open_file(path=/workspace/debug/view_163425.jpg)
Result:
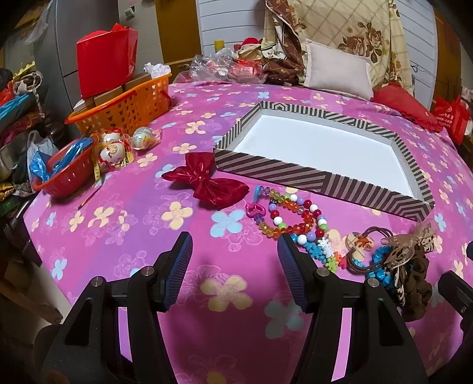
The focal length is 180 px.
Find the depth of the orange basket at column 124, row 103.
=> 323 millimetres
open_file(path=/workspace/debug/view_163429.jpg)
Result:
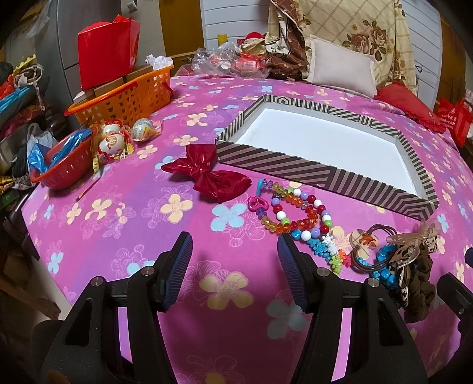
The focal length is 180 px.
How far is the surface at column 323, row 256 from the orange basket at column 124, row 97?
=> 455 millimetres
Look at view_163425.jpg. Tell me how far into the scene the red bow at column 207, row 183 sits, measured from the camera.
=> 215 millimetres
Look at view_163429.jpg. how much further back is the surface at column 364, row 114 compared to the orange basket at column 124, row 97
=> 82 millimetres
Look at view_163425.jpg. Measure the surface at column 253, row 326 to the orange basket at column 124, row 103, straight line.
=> 456 millimetres
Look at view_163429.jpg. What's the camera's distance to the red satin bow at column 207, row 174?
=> 207 millimetres
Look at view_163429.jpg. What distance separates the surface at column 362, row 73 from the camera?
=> 637 millimetres
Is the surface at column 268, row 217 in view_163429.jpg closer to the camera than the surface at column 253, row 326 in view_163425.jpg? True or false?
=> false
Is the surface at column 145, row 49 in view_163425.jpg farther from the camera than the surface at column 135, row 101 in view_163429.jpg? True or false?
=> true
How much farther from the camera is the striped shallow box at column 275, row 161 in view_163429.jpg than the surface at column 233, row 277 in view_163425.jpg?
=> 56 millimetres
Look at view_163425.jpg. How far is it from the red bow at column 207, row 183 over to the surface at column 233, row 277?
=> 112 millimetres
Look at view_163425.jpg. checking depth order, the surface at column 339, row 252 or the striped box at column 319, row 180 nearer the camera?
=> the surface at column 339, row 252
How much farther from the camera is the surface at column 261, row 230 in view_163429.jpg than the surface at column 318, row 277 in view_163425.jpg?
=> 103 millimetres
